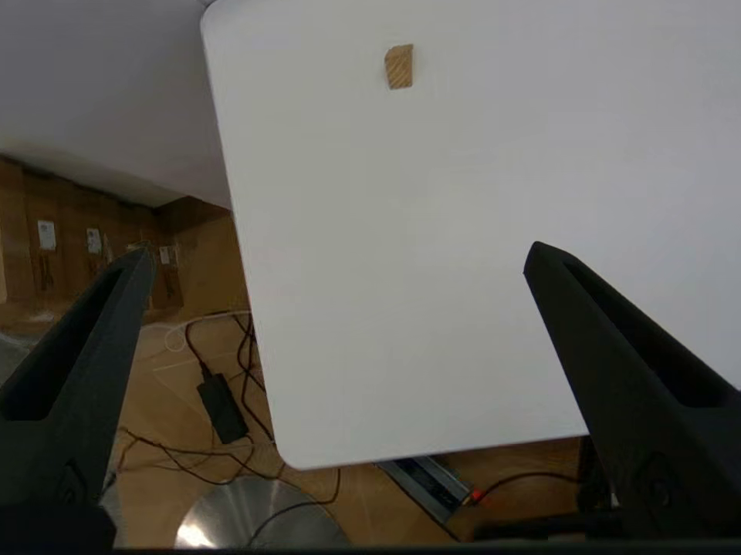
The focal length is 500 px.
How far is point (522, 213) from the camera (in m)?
0.479
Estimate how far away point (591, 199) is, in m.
0.456
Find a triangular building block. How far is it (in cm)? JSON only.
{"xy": [399, 66], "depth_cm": 52.4}
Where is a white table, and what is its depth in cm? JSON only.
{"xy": [424, 307], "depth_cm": 50.9}
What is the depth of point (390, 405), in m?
0.514
